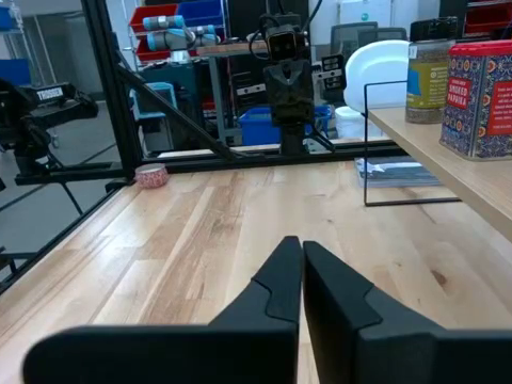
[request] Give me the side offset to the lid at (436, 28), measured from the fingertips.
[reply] Right by 15.6 centimetres
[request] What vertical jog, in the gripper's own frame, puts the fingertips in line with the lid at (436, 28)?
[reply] Up by 9.1 centimetres
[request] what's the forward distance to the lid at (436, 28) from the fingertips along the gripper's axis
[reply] Approx. 28.4 centimetres
